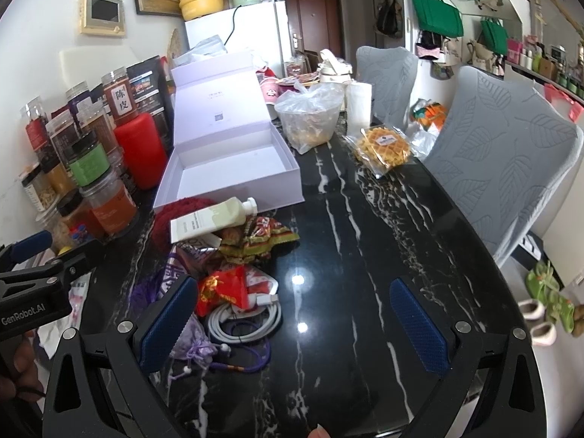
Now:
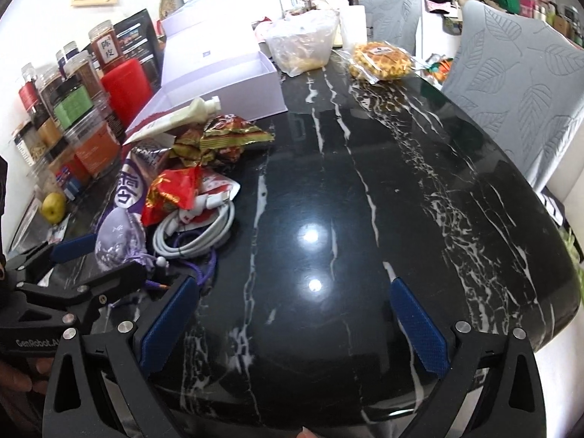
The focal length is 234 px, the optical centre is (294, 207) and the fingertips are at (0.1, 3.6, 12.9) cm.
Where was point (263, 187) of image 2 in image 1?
[296, 285]
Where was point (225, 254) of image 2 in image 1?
[274, 338]
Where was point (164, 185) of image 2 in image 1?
[220, 288]
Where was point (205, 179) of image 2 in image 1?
[247, 275]
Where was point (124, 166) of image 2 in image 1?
[170, 258]
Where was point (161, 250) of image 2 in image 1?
[220, 336]
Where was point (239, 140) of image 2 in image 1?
[273, 240]
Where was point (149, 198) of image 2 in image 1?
[204, 294]
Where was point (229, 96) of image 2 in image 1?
[256, 188]
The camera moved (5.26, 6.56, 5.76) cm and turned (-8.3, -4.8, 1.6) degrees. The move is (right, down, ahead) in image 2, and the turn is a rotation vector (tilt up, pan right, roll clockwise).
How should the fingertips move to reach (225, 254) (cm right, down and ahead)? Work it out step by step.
Match in image 1: (274, 338)
Lens distortion: significant, but it mostly cancels in the depth
With the camera's turn undone = (274, 338) rotated by (8.3, 4.8, -1.6) degrees = (297, 296)
Shift in x = 297 - 225 = 72 px
Pixels from centre = 297 - 294 = 3 px
Depth = (focal length × move right - pixels from centre × move ahead) / shift = (234 × 5.26 - 3 × 5.76) / 72 = (1230.84 - 17.28) / 72 = 1213.56 / 72 = 16.9 cm
Right of the camera ≈ -5.1 cm
Down from the camera ≈ 3.5 cm
From the fingertips = (right, down, depth) - fingertips = (-5.1, 3.5, 16.9) - (0.1, 3.6, 12.9) = (-5.2, -0.1, 4.0) cm
Is that point where the fingertips would close? no
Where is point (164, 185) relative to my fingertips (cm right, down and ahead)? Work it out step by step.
Match in image 1: (220, 288)
Lens distortion: too large to triangulate
Depth by eye ≈ 16.5 cm
Right of the camera ≈ -10.4 cm
Down from the camera ≈ -1.8 cm
From the fingertips = (right, down, depth) - fingertips = (-10.4, -1.8, 16.5) - (0.1, 3.6, 12.9) = (-10.5, -5.4, 3.6) cm
Is that point where the fingertips would close? no
